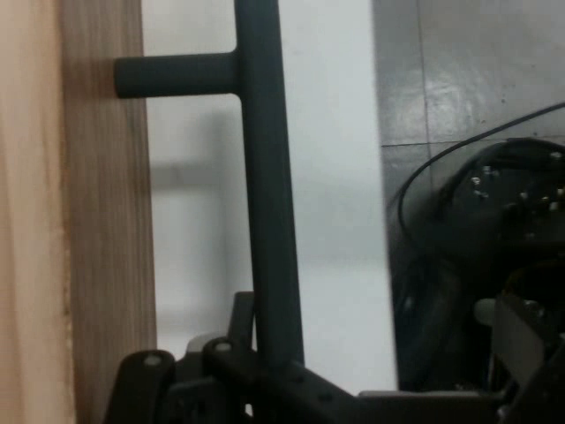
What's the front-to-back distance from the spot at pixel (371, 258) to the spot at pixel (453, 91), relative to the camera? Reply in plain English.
Measured from the camera, the spot at pixel (453, 91) sits behind the spot at pixel (371, 258) by 75.1 centimeters.
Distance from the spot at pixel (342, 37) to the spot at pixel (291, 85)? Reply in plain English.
As the crow flies, the spot at pixel (291, 85) to the spot at pixel (342, 37) is 3.5 centimeters.
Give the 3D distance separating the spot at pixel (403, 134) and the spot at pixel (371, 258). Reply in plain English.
A string stretched from the spot at pixel (403, 134) to the spot at pixel (371, 258) would measure 78.1 centimeters.
